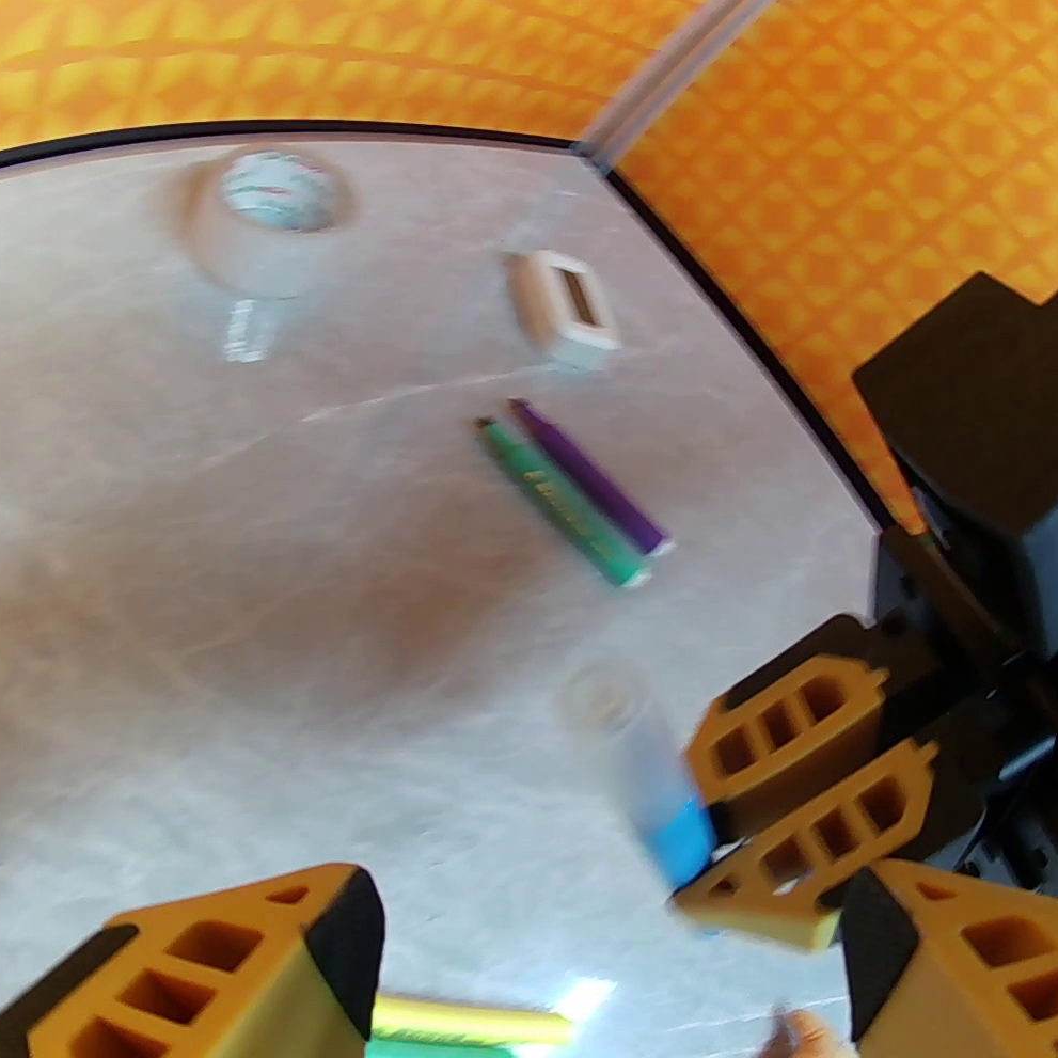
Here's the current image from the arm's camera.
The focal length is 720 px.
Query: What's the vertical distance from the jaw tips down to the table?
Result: ~17.5 cm
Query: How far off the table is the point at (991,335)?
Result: ~24.9 cm
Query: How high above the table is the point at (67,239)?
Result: ~0.0 cm
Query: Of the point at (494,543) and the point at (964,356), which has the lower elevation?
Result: The point at (494,543)
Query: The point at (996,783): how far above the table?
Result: ~20.4 cm
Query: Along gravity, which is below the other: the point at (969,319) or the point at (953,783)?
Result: The point at (953,783)
